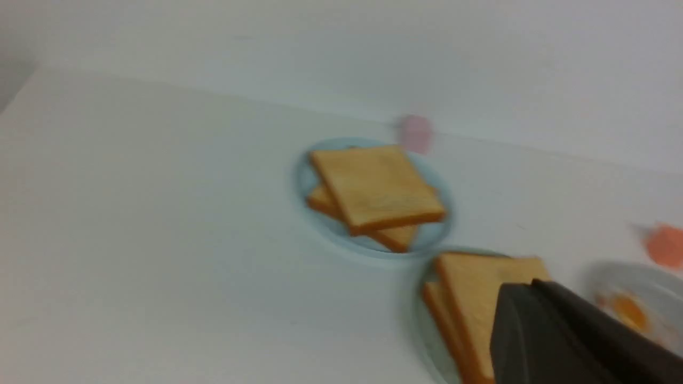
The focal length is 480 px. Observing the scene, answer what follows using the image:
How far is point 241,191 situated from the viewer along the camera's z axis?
20.02 inches

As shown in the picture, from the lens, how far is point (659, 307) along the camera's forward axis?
1.754ft

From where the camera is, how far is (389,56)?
589 mm

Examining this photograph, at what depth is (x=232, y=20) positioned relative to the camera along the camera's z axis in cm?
53.9

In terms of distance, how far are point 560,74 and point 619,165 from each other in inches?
8.49

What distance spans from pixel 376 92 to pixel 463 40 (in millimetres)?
123

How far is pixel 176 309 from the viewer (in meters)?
0.39

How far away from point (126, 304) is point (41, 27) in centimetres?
34.1

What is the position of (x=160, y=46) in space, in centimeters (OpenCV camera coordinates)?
(-21.0, -17.4, 55.4)

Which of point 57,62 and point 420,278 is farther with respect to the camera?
point 57,62

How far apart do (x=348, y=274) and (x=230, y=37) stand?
305 mm

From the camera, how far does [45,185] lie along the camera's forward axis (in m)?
0.45

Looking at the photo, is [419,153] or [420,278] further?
[419,153]

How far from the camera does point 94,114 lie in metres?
0.54

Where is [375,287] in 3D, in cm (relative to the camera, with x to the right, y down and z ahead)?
(3.0, 8.5, 45.7)

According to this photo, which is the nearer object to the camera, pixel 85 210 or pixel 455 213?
pixel 85 210

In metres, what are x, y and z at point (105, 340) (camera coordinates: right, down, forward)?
(-0.177, 0.106, 0.359)

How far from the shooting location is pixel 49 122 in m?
0.52

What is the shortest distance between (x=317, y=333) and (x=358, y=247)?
0.323ft

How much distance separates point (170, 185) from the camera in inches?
19.28

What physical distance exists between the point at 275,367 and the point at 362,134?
34.6 cm
